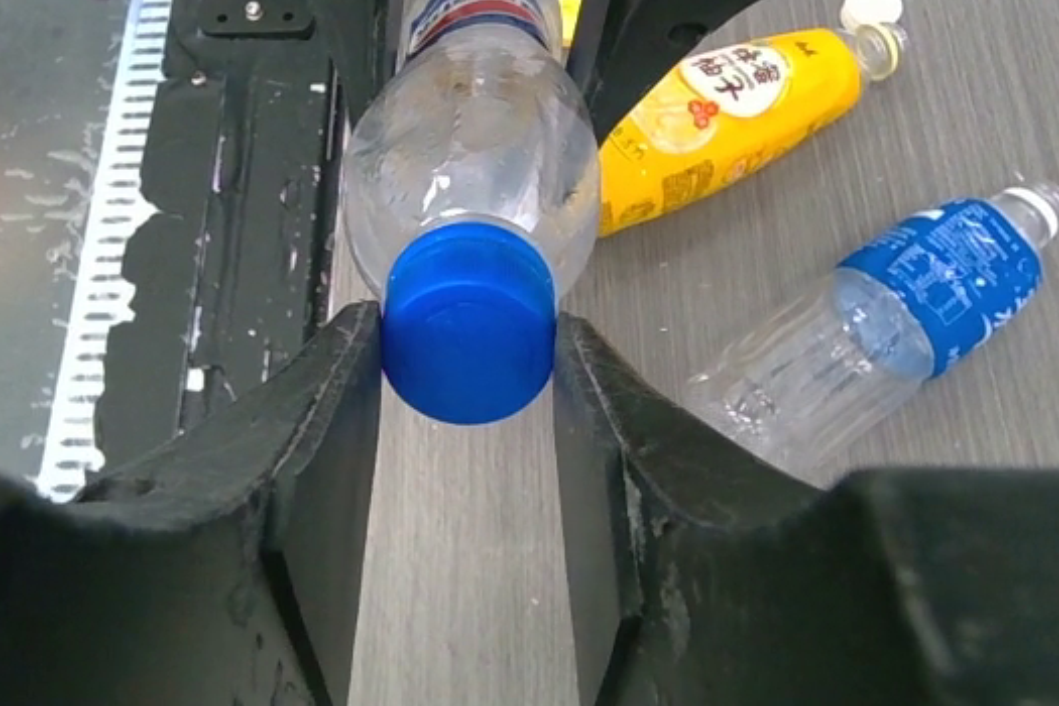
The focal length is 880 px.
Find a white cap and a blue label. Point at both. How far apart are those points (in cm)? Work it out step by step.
White cap: pixel (874, 5), depth: about 48.9 cm
Blue label: pixel (955, 275), depth: about 38.6 cm
Offset in the image plane: about 14.8 cm
Depth offset = 48.9 - 38.6 = 10.3 cm
Straight-line distance = sqrt(offset in the image plane^2 + depth offset^2) = sqrt(14.8^2 + 10.3^2) = 18.0 cm
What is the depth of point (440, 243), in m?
0.15
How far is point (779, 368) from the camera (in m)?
0.37
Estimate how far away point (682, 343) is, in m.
0.44
